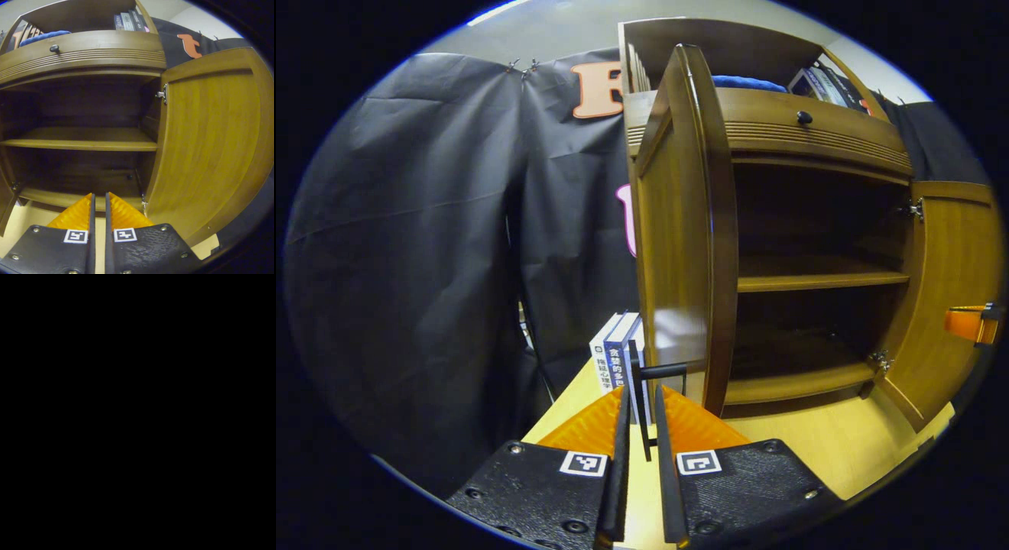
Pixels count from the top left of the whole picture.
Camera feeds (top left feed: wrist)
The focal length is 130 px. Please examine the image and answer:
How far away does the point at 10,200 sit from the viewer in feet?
0.773

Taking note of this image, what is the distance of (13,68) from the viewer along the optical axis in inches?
7.30

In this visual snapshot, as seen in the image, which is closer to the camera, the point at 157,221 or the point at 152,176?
the point at 157,221

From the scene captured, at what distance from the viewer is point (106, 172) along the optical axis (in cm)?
65.8

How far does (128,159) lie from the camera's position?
701mm

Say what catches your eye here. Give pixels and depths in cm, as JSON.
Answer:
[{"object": "shoe cabinet", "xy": [81, 57], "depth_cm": 22.7}]

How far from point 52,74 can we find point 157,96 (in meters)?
0.270

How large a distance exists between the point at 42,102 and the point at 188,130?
59.8 cm

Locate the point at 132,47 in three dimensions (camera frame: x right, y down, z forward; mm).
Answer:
(10, -241, 247)

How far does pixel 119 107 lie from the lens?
0.544 meters

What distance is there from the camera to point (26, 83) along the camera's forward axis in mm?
221

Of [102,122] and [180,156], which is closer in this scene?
[180,156]

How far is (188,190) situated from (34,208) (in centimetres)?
62.1

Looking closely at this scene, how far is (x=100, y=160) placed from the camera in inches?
26.59

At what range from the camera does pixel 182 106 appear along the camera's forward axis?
0.774 ft

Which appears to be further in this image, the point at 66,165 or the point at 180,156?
the point at 66,165

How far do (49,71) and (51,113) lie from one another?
1.106 feet

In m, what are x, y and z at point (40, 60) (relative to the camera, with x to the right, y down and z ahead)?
(-0.218, -0.228, 0.204)
